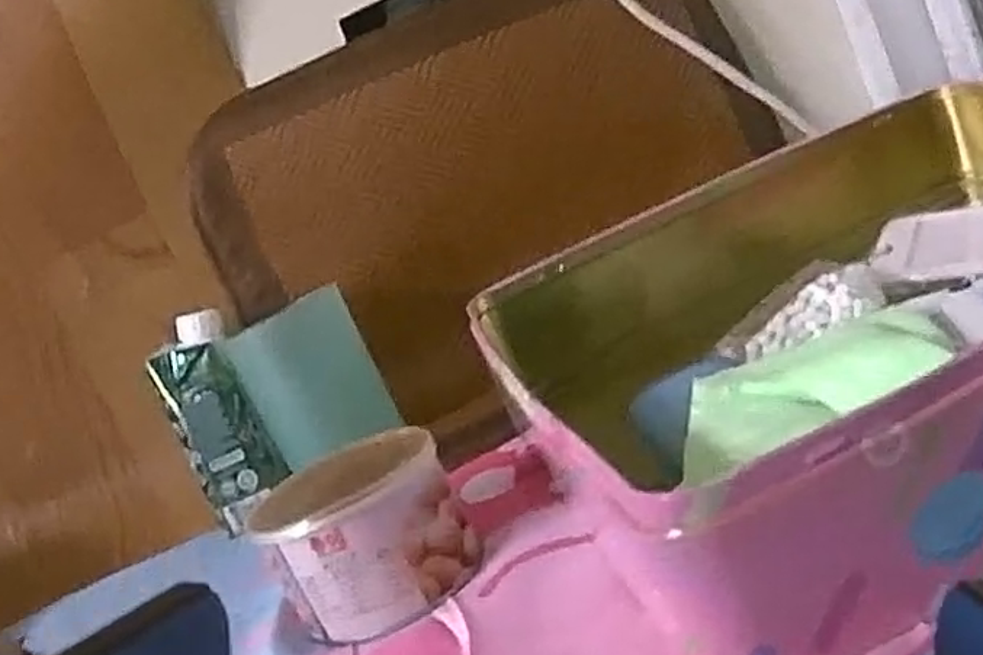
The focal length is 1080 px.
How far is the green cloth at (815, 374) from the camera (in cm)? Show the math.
Physical size ≈ 9.3 cm
Opposite edges: (686, 440), (931, 317)
Apparent size = sqrt((931 - 686)^2 + (440 - 317)^2) = 274 px
Depth = focal length * physical size / apparent size = 1080 * 9.3 / 274 = 36.7 cm
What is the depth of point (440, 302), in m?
0.68
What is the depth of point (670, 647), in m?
0.32
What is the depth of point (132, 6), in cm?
60.6
